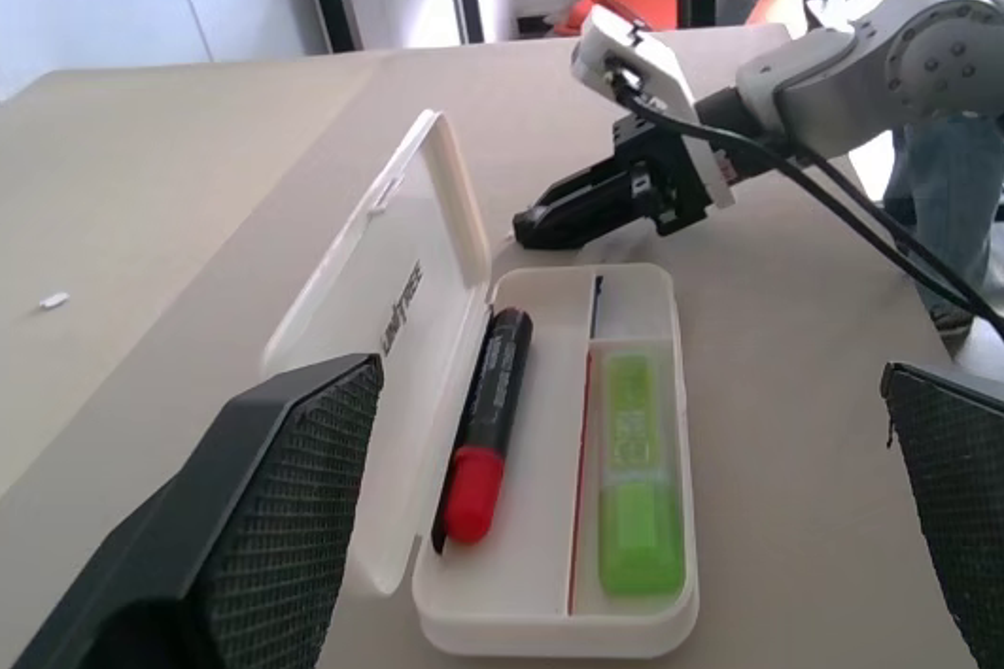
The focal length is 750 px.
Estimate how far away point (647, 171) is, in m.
0.39
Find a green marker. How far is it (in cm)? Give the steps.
Position in the image: (641, 514)
Opposite edges: (602, 473), (670, 473)
Size in the image = 670 - 602 = 68 px
Physical size ~ 2.6 cm
Distance from the camera = focal length * physical size / size in the image = 750 * 2.6 / 68 = 28.7 cm
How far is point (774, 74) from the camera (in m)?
0.37
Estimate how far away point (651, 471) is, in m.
0.28
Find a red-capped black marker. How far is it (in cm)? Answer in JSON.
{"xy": [477, 475], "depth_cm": 27.7}
